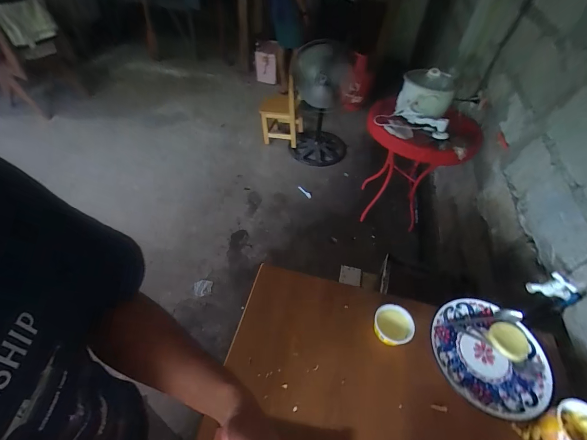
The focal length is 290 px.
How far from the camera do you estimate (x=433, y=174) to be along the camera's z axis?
218.8 centimetres

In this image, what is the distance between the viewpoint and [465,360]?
2.323 feet

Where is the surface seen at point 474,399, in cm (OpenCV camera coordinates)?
(40.1, 39.9, 64.9)

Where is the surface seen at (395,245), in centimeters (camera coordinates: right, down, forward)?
(70.5, 17.8, 202.7)

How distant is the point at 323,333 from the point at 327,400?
143 mm

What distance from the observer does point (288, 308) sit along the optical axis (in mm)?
765

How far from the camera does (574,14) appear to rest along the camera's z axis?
1.109 metres

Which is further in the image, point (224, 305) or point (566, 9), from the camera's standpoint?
point (224, 305)

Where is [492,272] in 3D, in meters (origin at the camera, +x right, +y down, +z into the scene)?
(0.820, 0.216, 1.205)

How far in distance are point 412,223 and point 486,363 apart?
58.31 inches

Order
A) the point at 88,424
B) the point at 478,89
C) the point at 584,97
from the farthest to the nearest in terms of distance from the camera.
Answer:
the point at 478,89
the point at 584,97
the point at 88,424

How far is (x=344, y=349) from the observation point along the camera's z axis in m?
0.712

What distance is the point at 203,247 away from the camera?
200.5cm

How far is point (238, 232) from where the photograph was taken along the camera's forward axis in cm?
204.0

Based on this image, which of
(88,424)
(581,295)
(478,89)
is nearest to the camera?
(88,424)

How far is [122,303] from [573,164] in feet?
4.308

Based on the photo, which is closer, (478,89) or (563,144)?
(563,144)

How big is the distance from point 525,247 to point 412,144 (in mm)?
729

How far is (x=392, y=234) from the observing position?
6.782ft

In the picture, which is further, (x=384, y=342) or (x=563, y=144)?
(x=563, y=144)

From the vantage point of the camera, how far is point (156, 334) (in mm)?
371

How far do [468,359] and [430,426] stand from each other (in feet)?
0.613

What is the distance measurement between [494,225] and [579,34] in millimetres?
760
